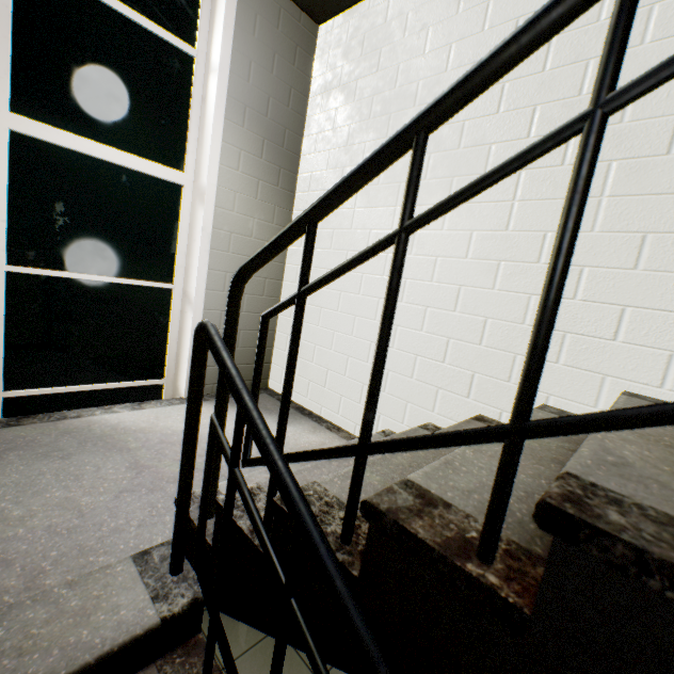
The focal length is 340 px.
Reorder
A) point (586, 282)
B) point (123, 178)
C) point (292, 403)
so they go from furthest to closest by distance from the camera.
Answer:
point (292, 403) > point (123, 178) > point (586, 282)

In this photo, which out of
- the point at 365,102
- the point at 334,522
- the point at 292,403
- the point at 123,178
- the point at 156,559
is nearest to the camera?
the point at 334,522

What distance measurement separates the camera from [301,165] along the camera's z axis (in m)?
3.18

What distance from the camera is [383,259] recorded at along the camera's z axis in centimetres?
253

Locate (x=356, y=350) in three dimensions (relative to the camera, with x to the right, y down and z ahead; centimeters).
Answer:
(16, 11, 270)

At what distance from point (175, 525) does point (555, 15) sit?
1638mm

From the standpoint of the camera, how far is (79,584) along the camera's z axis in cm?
115

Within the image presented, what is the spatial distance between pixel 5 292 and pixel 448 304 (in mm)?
2771

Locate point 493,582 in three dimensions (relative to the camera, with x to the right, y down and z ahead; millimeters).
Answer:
(254, 400, 558)

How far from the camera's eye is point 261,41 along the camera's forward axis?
8.85 feet

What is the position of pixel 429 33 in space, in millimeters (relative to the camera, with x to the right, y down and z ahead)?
(618, -2033, 2283)

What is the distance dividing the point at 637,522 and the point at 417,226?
0.59m

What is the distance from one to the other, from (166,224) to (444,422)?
253 centimetres

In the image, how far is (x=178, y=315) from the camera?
2866 millimetres

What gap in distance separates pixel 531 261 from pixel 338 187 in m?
1.47

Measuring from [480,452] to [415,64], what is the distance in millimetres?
2592

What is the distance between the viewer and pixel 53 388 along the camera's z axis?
2.38 metres

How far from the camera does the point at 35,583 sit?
113 cm

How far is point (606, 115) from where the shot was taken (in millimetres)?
491

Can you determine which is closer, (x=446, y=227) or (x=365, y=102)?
(x=446, y=227)

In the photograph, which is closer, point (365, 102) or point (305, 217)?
point (305, 217)

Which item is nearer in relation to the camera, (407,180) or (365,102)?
(407,180)

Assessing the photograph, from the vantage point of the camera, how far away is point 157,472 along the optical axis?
182 centimetres
